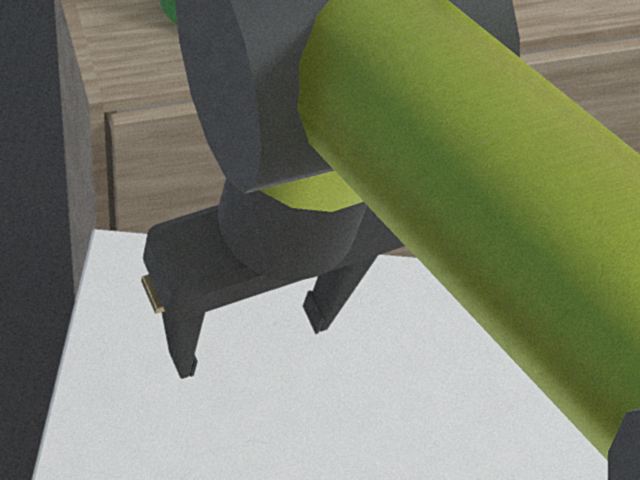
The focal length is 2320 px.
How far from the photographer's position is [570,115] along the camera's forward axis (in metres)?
0.704

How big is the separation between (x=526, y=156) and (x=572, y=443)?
68.6 centimetres

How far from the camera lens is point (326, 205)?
0.896m

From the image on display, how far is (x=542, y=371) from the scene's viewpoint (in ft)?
2.122

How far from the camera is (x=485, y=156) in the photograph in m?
0.692

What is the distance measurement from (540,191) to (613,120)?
3.771 ft

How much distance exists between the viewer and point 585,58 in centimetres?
174.7

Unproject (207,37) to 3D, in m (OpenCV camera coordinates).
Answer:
(-0.041, -0.073, 0.839)

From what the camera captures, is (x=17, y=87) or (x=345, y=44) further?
(x=17, y=87)

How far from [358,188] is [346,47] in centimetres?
4.8

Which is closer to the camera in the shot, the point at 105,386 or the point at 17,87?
the point at 105,386

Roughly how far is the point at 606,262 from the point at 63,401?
772 millimetres

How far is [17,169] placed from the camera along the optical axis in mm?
2848

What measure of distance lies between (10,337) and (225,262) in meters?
1.709

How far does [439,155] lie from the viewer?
2.326 feet

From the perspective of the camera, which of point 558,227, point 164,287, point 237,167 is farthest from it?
point 164,287

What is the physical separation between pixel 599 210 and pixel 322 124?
6.37 inches

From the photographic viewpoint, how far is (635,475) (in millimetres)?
562

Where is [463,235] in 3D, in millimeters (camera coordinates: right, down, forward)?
(42, -1, 685)

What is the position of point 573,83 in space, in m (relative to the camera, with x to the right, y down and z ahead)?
(0.192, -0.119, 1.762)

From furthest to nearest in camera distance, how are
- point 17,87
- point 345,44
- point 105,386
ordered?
point 17,87 → point 105,386 → point 345,44

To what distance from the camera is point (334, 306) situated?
1076 millimetres
